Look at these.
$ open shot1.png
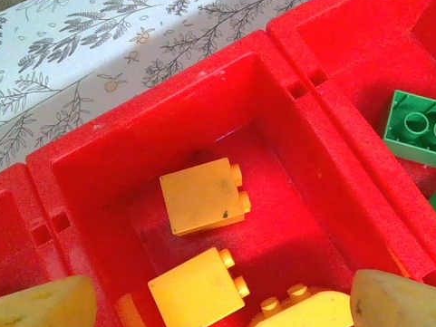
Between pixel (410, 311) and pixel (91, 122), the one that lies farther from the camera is pixel (91, 122).
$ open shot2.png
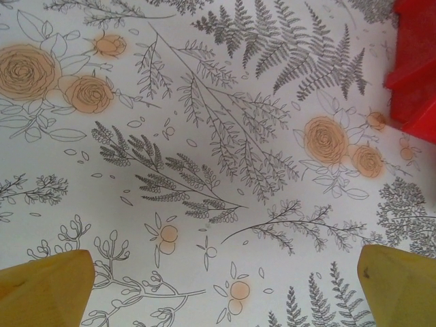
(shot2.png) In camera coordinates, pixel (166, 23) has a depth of 19.9 centimetres.
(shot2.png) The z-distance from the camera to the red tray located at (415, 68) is 20.7 centimetres.
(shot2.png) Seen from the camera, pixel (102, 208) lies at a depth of 16.0 centimetres.
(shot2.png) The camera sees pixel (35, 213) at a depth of 15.1 centimetres.
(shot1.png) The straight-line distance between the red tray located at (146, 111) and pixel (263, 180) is 9.2 centimetres.
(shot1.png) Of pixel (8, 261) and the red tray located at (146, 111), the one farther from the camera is pixel (8, 261).
